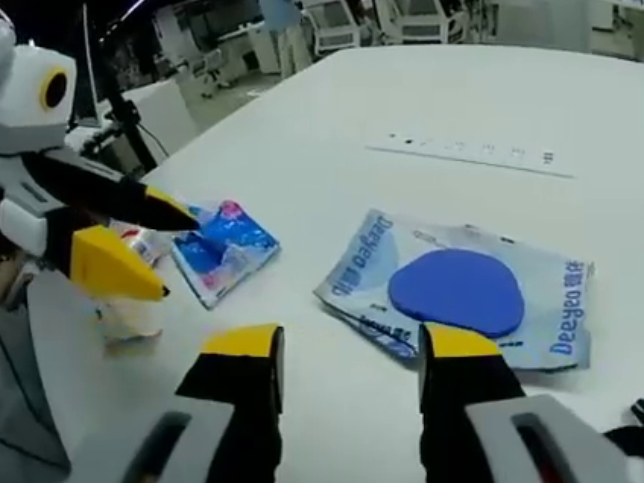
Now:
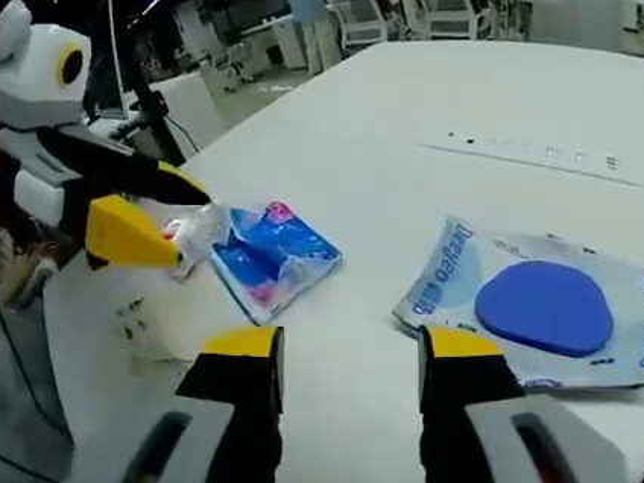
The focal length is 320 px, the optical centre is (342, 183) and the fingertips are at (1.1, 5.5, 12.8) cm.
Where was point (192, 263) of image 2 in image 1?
[155, 256]
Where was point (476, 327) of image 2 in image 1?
[387, 307]
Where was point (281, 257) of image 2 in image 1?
[224, 246]
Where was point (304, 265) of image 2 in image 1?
[245, 253]
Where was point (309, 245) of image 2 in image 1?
[253, 237]
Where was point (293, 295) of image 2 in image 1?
[236, 281]
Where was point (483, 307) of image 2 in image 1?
[396, 290]
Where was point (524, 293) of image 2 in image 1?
[437, 278]
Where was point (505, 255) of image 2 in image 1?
[421, 244]
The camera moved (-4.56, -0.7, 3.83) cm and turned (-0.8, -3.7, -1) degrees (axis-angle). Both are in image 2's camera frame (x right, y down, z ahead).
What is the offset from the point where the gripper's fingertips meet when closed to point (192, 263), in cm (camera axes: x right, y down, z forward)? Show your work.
Same point in image 1: (155, 256)
Lens distortion: too large to triangulate
Depth ≈ 32.4 cm
Right of the camera ≈ -17.0 cm
Down from the camera ≈ 9.0 cm
From the fingertips = (right, down, depth) − fingertips = (-17.0, 9.0, 32.4) − (1.1, 5.5, 12.8) = (-18.1, 3.5, 19.6) cm
Between the fingers? no
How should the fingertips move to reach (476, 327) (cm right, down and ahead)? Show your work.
Same point in image 1: (387, 307)
Lens distortion: too large to triangulate
Depth ≈ 19.5 cm
Right of the camera ≈ 9.4 cm
Down from the camera ≈ 10.1 cm
From the fingertips = (right, down, depth) − fingertips = (9.4, 10.1, 19.5) − (1.1, 5.5, 12.8) = (8.3, 4.6, 6.7) cm
Between the fingers? no
